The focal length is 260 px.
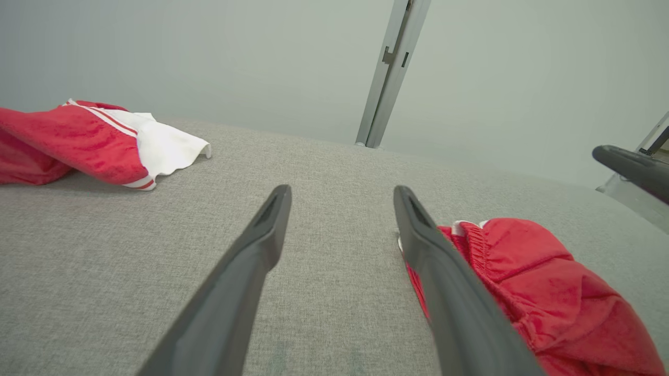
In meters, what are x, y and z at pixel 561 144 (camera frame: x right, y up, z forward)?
(0.749, 0.118, 0.812)

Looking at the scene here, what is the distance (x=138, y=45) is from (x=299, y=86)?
37.9 cm

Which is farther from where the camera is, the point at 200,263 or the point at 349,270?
the point at 349,270

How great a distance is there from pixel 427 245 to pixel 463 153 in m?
0.827

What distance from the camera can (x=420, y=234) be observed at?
0.259ft

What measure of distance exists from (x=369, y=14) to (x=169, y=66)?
0.486 m

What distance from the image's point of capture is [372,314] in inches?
7.37

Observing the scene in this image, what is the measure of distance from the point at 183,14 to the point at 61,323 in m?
0.624

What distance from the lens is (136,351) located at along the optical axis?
141mm

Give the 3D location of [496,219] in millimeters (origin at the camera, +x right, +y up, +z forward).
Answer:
(158, -38, 245)

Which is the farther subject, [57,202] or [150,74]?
[150,74]

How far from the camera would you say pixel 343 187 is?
1.004 feet

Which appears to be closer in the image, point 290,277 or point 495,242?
point 290,277

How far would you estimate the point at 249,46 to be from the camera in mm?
586

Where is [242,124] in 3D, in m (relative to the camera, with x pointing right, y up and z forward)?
(-0.251, 0.153, 0.688)

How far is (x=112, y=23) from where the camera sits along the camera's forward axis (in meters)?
0.533

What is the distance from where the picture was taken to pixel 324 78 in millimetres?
640

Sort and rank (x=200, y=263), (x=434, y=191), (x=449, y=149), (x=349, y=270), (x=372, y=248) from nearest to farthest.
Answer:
(x=200, y=263) < (x=349, y=270) < (x=372, y=248) < (x=434, y=191) < (x=449, y=149)

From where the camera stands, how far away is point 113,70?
1.924 feet

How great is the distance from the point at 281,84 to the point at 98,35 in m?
0.423

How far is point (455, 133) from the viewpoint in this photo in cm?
75.8

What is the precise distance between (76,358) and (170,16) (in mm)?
653

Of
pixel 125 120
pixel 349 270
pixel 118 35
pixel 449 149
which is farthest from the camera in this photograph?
pixel 449 149
